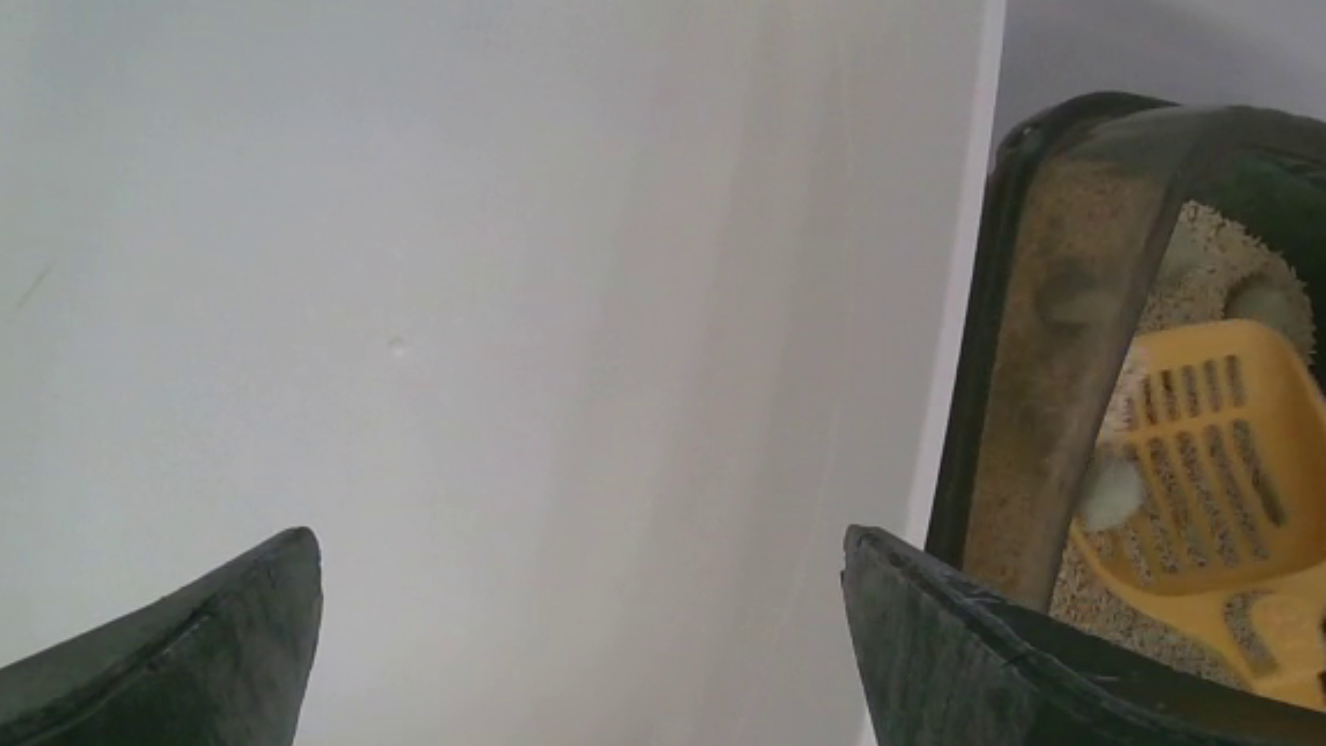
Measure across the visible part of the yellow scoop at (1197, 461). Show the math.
True size ≈ 12.6 cm
Opposite edges: (1197, 326), (1197, 638)
Size in pixels = 638 - 326 = 312 px
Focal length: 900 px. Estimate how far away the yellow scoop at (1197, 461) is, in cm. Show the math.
Depth = focal length * true size / size in pixels = 900 * 12.6 / 312 = 36.3 cm
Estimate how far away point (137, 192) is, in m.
0.296
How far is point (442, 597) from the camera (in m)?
0.326
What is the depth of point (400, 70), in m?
0.323
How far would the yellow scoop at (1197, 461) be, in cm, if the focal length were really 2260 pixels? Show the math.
Depth = focal length * true size / size in pixels = 2260 * 12.6 / 312 = 91.3 cm
